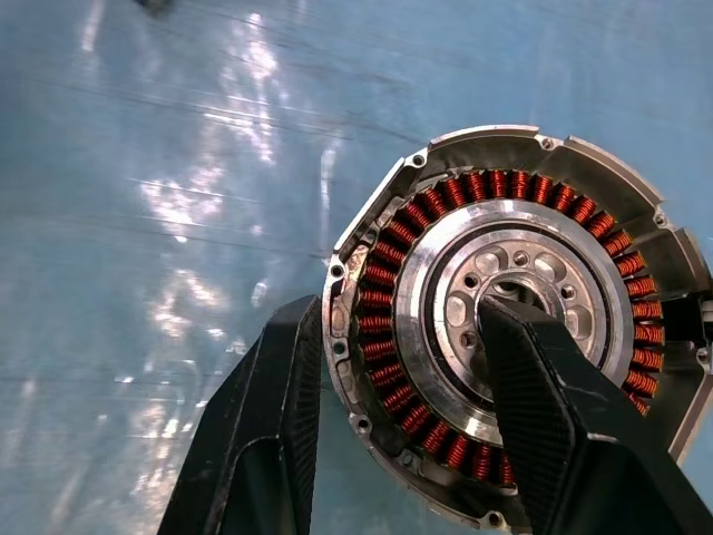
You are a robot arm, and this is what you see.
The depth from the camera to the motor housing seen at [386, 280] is 11 centimetres.
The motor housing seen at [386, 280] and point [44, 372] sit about 9 centimetres from each other.
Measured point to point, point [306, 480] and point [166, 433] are 6 centimetres apart.
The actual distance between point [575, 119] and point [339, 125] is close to 9 centimetres.
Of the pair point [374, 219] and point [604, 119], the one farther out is point [604, 119].
